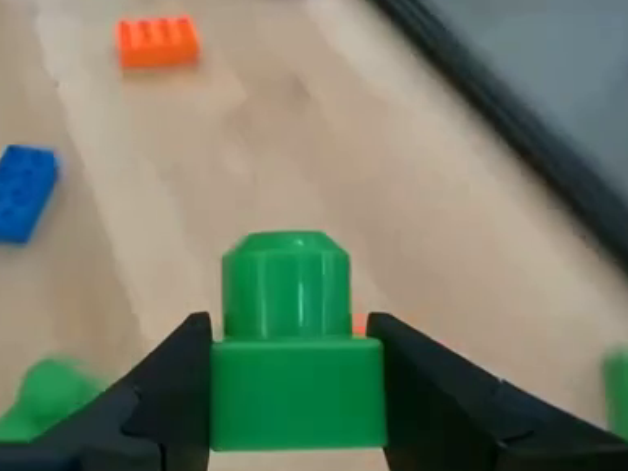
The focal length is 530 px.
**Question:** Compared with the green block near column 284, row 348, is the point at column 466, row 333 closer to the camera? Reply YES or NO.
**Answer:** NO

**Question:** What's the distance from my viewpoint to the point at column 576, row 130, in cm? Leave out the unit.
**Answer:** 183.8

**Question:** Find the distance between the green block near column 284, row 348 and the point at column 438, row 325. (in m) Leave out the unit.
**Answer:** 0.238

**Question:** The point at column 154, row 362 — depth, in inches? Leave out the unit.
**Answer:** 3.0

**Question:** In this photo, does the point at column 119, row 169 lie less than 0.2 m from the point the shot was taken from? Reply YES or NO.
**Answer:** NO

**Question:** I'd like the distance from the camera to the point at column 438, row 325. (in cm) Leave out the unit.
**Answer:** 31.4

